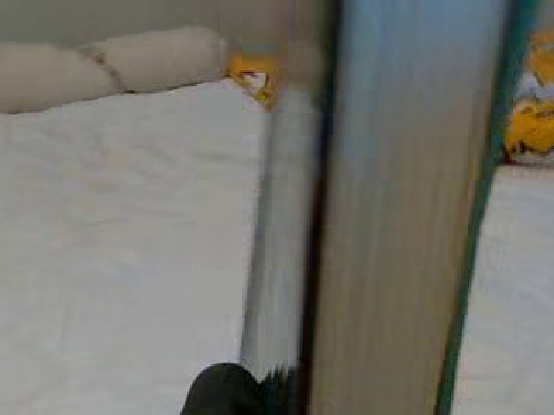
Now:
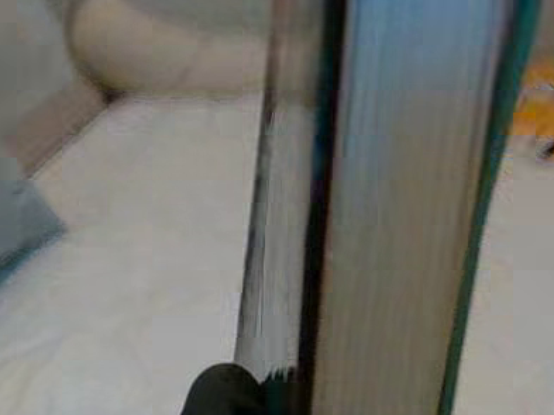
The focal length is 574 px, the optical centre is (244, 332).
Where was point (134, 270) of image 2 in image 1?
out of view
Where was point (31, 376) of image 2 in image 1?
out of view
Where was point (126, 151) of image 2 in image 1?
out of view
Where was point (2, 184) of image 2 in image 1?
out of view
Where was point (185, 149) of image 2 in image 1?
out of view
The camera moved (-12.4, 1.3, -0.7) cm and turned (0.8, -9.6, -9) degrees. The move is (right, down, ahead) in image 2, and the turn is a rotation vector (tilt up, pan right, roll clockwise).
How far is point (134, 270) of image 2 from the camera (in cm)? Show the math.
Same point in image 1: out of view, so can't triangulate
Depth by eye: about 57.9 cm
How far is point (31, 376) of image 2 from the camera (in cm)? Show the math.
Same point in image 1: out of view, so can't triangulate
Depth by eye: about 44.0 cm
